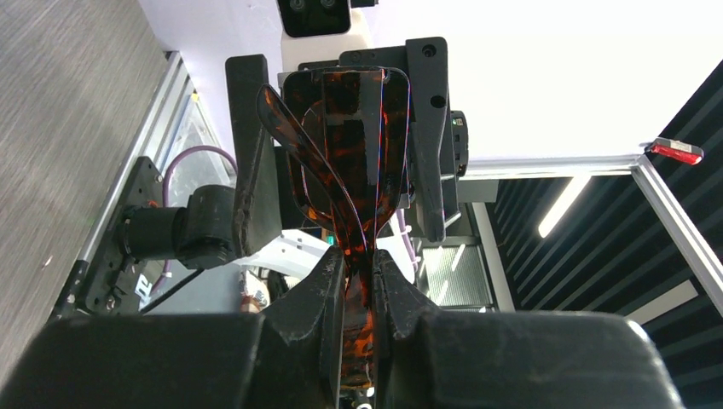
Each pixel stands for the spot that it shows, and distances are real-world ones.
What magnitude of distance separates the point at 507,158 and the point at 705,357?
258.3 cm

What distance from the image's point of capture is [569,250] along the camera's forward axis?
3317 mm

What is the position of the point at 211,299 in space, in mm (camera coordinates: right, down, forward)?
(-273, 168, 667)

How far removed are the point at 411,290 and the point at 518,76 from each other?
0.65 m

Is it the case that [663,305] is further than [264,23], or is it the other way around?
[663,305]

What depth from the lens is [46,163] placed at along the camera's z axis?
31.9 centimetres

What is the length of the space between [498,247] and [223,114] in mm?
4283

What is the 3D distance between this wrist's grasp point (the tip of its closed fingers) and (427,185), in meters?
0.04

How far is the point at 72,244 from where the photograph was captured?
345 millimetres

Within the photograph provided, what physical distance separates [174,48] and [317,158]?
0.58 meters

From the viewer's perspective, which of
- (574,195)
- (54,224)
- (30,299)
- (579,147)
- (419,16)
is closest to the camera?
(30,299)

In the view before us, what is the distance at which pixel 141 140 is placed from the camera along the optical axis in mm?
464

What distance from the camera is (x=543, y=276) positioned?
3729 millimetres

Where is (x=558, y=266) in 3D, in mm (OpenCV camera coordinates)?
(1881, 566, 3488)

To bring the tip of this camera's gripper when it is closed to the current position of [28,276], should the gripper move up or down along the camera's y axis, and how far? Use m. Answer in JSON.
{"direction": "down", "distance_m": 0.039}

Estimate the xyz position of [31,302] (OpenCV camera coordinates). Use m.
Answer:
(-0.272, 0.078, 0.300)

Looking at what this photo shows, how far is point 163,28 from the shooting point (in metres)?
0.54

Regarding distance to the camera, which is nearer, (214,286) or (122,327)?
(122,327)

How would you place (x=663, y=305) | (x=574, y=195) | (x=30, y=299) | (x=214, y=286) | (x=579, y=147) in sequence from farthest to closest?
(x=574, y=195) > (x=663, y=305) > (x=579, y=147) > (x=214, y=286) > (x=30, y=299)

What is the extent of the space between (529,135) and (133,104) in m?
0.70

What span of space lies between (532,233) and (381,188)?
13.725 ft

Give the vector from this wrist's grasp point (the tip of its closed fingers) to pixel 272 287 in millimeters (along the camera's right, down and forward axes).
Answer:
(-217, 181, 759)

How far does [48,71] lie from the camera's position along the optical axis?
32.5cm

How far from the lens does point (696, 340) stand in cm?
233.4

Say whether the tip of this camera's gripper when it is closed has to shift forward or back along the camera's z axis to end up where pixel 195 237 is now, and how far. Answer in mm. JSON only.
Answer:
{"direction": "forward", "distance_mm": 233}

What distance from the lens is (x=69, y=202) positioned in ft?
1.13

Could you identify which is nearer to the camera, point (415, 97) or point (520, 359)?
point (520, 359)
